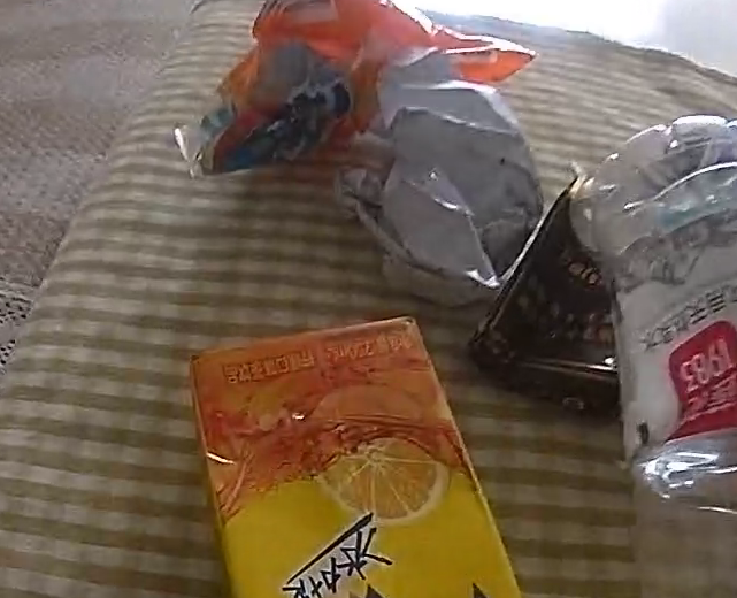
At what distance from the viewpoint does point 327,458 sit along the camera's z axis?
0.144 m

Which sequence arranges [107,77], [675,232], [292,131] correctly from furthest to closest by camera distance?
[107,77] > [292,131] > [675,232]

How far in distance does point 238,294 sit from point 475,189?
8.1cm

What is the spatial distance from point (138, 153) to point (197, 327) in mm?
96

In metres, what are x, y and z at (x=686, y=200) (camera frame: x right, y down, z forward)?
(0.074, -0.026, 0.153)

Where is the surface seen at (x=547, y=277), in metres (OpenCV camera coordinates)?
(0.053, -0.007, 0.208)

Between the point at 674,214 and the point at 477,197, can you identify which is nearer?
the point at 674,214

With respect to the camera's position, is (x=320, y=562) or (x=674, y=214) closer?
(x=320, y=562)

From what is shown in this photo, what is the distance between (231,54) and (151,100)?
0.165ft

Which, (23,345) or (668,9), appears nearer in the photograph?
(23,345)

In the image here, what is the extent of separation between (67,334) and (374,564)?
0.437 feet

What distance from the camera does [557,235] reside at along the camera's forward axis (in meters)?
0.198

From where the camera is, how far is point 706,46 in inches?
56.28

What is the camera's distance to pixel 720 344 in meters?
0.134

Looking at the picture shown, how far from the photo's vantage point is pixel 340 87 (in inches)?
8.92

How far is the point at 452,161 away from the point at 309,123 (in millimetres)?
50

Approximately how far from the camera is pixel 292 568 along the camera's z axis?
12.7 centimetres

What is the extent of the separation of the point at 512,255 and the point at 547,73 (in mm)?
179

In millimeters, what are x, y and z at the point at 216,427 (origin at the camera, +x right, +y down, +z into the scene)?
(-33, 27, 147)

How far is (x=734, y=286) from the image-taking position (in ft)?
0.453

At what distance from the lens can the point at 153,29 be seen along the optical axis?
46.2cm

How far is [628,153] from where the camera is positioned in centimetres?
17.3

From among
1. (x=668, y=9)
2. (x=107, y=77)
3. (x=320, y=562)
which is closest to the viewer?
(x=320, y=562)
